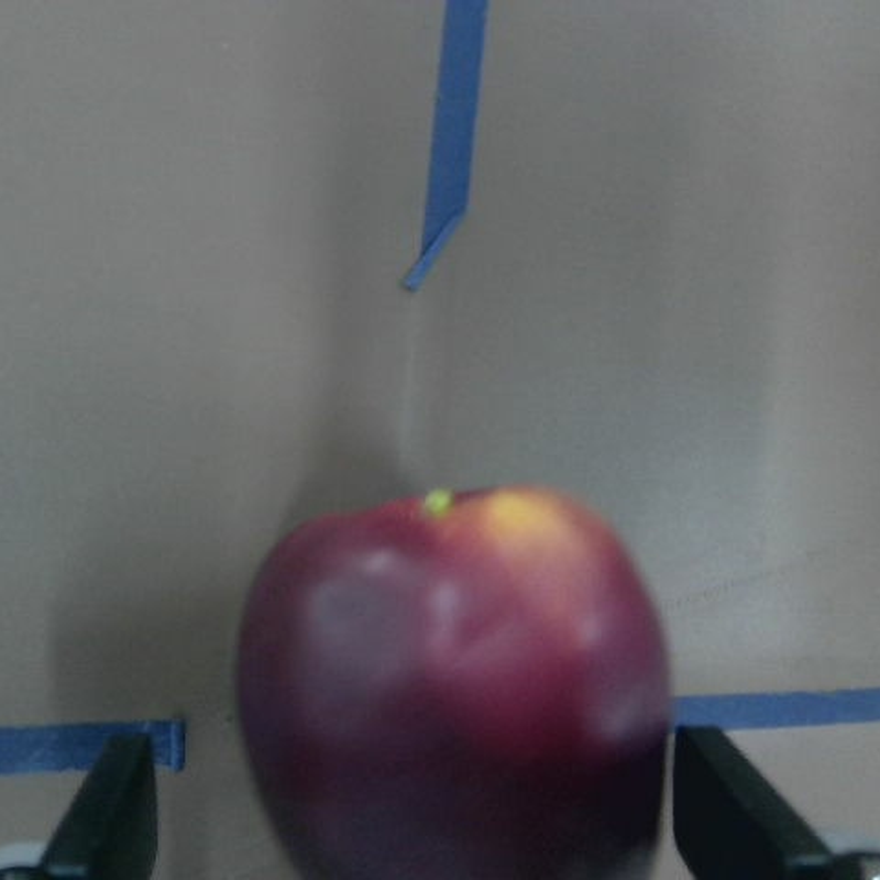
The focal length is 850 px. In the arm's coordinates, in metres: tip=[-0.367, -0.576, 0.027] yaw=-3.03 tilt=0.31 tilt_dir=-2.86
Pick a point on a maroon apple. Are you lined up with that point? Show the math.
Maroon apple: pixel (457, 686)
Where the gripper would land: (408, 748)
Offset right in the picture ~ 0.007 m
Offset up in the picture ~ 0.013 m
Picture right, in the arm's axes = (cos(yaw), sin(yaw)) = (cos(-3.03), sin(-3.03)) = (-0.994, -0.111)
Picture up, in the arm's axes = (-sin(yaw), cos(yaw)) = (0.111, -0.994)
Move = offset right * picture right + offset up * picture up = 0.007 * (-0.994, -0.111) + 0.013 * (0.111, -0.994) = (-0.006, -0.014) m
Target = tip + move = (-0.367, -0.576) + (-0.006, -0.014) = (-0.373, -0.590) m
Length of the move = sqrt((-0.006)**2 + (-0.014)**2) = 0.015 m
Lined up (within 0.02 m)? 0.015 < 0.02, so yes
